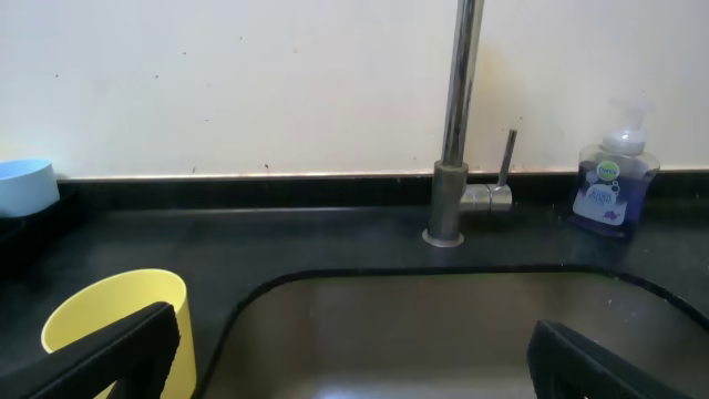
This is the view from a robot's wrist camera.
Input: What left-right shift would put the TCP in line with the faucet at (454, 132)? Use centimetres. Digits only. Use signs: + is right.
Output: 10.2
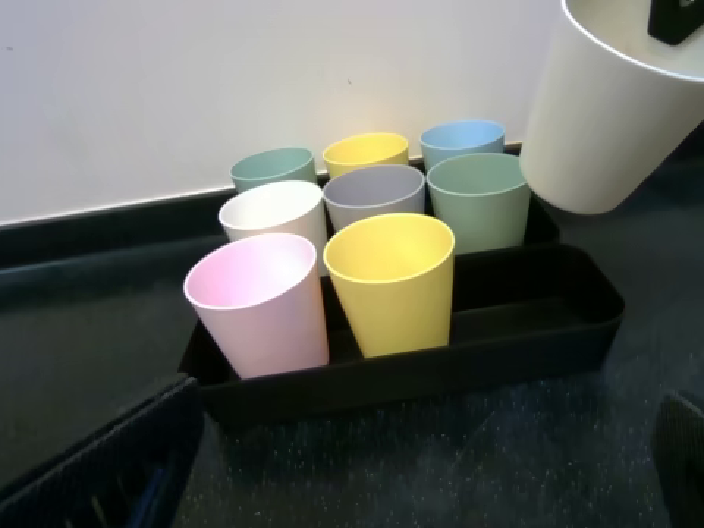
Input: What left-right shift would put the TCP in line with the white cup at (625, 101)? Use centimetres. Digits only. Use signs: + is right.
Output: 7.7
